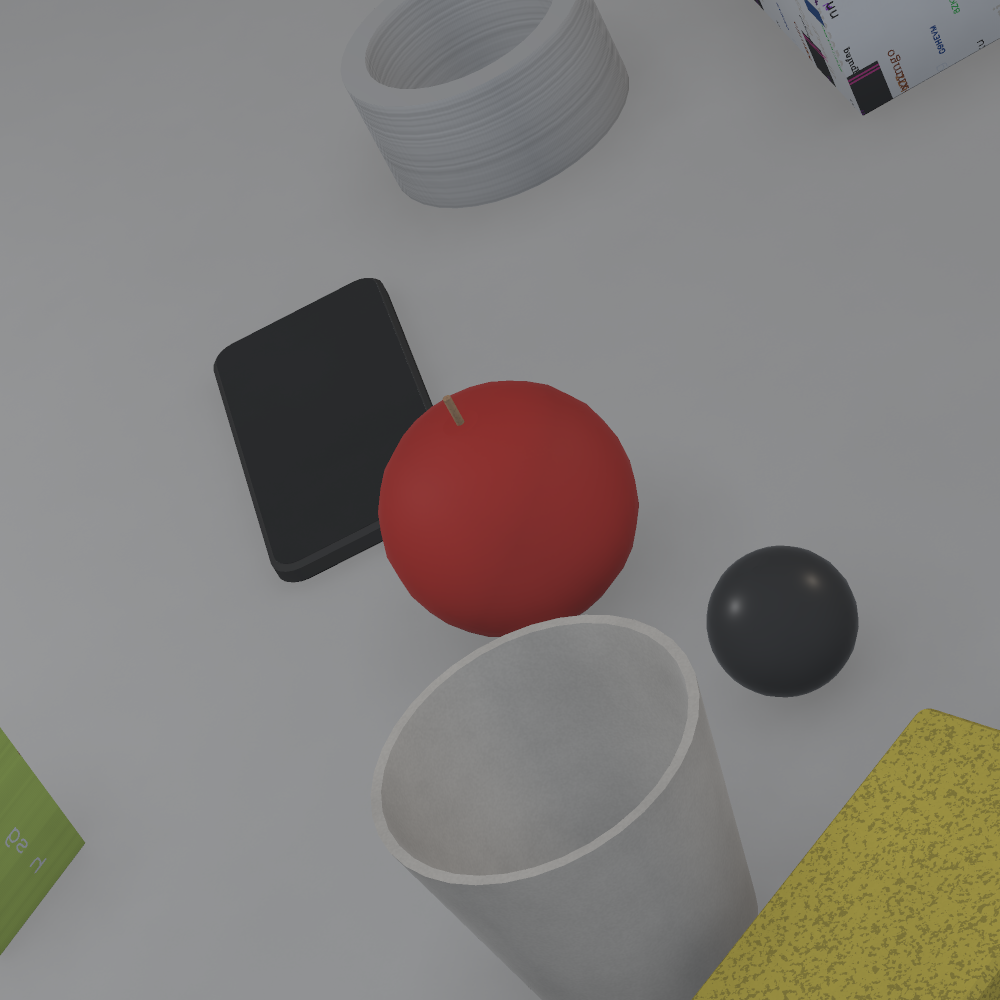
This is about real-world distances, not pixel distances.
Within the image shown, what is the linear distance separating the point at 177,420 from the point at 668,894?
39.3 centimetres

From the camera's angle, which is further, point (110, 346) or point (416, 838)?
point (110, 346)

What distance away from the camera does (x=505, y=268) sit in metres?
1.120

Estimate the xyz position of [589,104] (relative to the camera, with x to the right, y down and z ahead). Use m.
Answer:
(0.032, -0.143, 1.148)

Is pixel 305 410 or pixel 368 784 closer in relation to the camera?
pixel 368 784

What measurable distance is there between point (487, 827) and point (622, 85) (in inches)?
15.63

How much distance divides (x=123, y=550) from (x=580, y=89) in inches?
9.26

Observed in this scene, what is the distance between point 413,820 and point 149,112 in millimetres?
553

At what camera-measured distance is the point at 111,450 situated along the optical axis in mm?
1138

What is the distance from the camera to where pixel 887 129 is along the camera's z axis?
1.087 metres

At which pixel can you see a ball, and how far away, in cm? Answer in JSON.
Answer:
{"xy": [782, 621], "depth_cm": 87.4}

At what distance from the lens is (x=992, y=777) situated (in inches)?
31.94

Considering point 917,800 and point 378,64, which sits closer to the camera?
point 917,800

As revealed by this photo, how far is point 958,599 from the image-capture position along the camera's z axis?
0.904 m

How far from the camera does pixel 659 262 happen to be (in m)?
1.085

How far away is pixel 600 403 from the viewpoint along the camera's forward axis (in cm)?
104.0

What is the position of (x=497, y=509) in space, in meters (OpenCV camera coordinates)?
(-0.001, 0.003, 0.920)

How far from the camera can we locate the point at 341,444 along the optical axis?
1.068 metres
